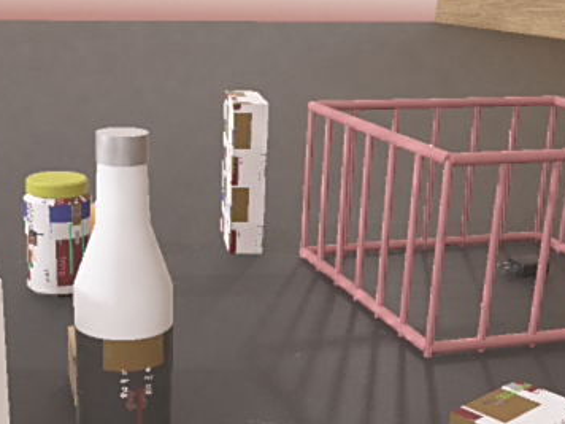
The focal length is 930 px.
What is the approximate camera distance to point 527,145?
6.096ft

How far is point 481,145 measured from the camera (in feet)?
6.04

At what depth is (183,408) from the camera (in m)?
0.70

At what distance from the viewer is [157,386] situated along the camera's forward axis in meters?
0.55

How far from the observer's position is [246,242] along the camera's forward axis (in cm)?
108.9

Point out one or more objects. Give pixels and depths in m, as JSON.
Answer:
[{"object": "jar", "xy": [56, 231], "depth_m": 0.896}, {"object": "bottle", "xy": [124, 337], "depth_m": 0.531}]
